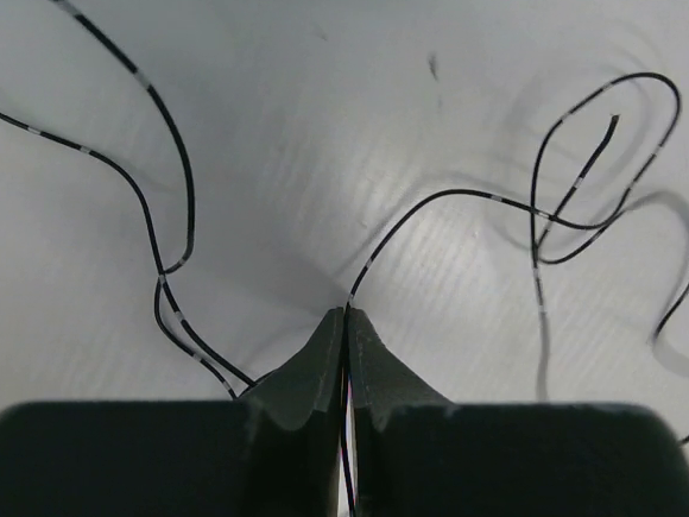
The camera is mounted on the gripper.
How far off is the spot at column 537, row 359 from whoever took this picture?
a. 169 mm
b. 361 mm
a
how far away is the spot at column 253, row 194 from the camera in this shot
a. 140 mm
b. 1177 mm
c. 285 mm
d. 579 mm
a
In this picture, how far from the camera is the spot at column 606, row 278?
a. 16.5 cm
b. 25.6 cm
a
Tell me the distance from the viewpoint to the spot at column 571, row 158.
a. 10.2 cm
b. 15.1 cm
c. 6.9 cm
b
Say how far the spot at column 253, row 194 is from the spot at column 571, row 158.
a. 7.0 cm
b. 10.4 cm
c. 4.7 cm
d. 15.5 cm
b
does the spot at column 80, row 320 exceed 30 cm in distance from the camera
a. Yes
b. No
b
